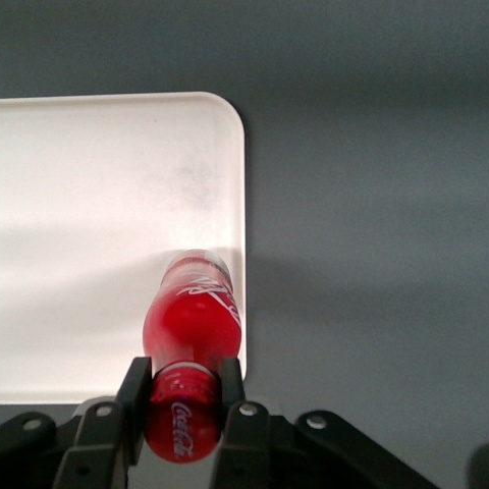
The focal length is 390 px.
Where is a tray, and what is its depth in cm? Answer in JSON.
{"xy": [34, 218], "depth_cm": 33.4}
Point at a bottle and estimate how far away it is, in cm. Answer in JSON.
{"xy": [193, 325], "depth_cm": 17.6}
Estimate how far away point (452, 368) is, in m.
0.36
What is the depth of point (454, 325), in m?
0.35
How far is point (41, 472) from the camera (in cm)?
7.7
